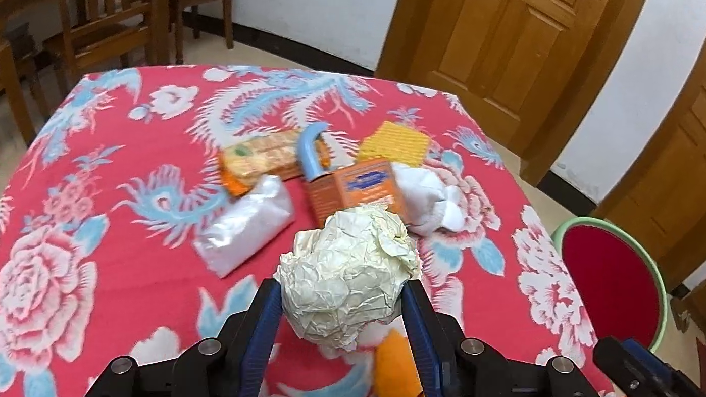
Q1. Going to the cracker pack after the yellow sponge, would the gripper head right or left?
A1. Left

Q2. Would turning the camera left reduce the error in centring the silver pouch?
A2. Yes

